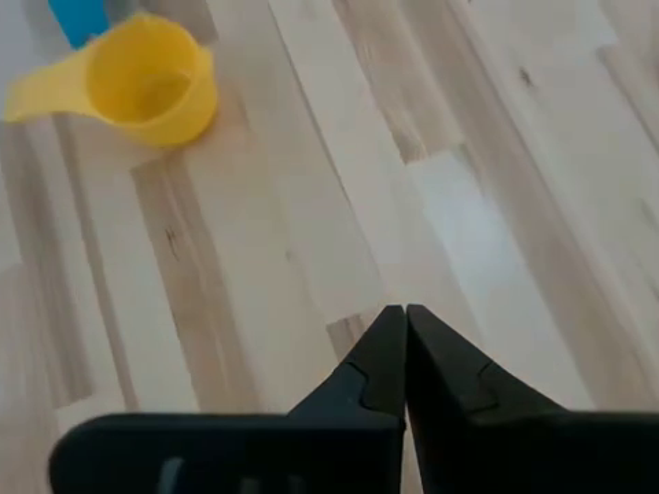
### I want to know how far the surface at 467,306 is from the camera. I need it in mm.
approx. 268 millimeters

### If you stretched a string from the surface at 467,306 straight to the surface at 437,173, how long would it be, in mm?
approx. 89 millimeters

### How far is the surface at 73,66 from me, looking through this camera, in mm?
approx. 299 millimeters

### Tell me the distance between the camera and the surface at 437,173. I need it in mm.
approx. 289 millimeters

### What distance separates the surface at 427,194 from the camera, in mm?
approx. 287 millimeters

